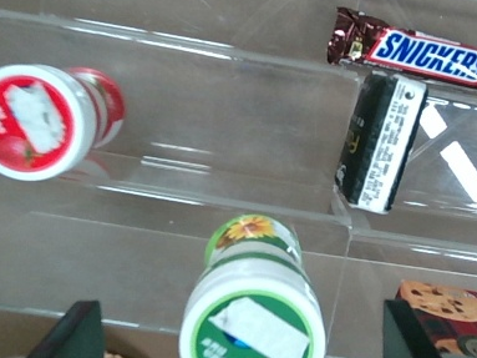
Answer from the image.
Q1. Is the red gum at pixel [39, 122] most distant from the left or right edge of the photo?
A1. right

Q2. Which of the two gets the larger horizontal pixel coordinate, the green gum at pixel [250, 329] or the red gum at pixel [39, 122]?
A2. the green gum

Q3. In image coordinates where y increases downward, which object has the bigger y value: the red gum at pixel [39, 122] or the green gum at pixel [250, 329]?
A3. the green gum

